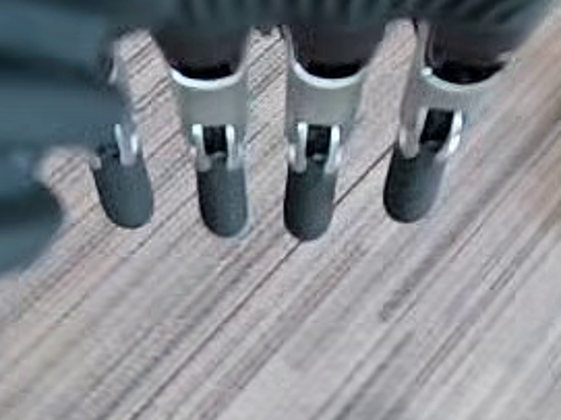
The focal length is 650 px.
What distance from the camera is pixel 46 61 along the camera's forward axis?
6.4 centimetres

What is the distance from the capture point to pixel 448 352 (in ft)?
2.140

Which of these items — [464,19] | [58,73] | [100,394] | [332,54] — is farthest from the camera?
[100,394]

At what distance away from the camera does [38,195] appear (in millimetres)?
69

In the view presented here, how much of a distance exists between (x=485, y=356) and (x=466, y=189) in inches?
7.45

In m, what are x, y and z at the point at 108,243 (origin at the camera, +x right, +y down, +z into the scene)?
(-0.173, 0.034, 0.654)

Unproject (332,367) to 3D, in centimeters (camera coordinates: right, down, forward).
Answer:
(5.1, 15.5, 62.9)

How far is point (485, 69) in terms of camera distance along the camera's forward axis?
12.7 cm

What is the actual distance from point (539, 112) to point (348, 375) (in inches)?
15.47

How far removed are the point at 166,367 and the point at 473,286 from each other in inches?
12.91

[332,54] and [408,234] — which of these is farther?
[408,234]

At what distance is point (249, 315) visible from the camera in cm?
64.1

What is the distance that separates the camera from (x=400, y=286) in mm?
677

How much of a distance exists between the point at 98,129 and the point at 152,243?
60.5 centimetres

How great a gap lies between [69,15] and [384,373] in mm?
610

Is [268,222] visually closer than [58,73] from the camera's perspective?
No

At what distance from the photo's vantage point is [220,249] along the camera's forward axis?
0.670 metres

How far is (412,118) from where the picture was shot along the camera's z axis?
0.494 ft

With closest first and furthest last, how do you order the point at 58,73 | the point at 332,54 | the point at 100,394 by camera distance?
1. the point at 58,73
2. the point at 332,54
3. the point at 100,394

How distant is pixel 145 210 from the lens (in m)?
0.173

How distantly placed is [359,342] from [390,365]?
3.8 cm

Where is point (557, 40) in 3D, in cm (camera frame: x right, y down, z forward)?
(33.2, -19.8, 85.2)
